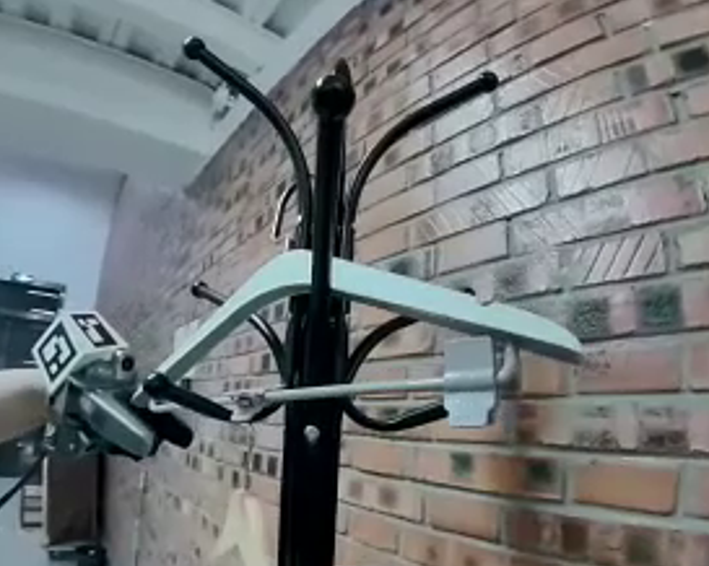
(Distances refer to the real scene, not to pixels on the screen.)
Between the point at (141, 481) and the point at (201, 320), the distance is 1.00 m.
The distance from the camera to the point at (367, 473) comes out to 0.59 m.
The distance from the camera to the point at (141, 481) comes out to 1.62 m.
From the camera's viewpoint, the farther of the point at (24, 338) and the point at (203, 471) is the point at (24, 338).
The distance between the lens and the point at (634, 245) is 0.39 m.
The distance from the camera to the point at (201, 320) is 1.39 m.
From the viewpoint of this photo, the point at (209, 224) is 1.57 m away.
A straight line from the point at (24, 338) to the point at (634, 245) would be 4.79 m long.
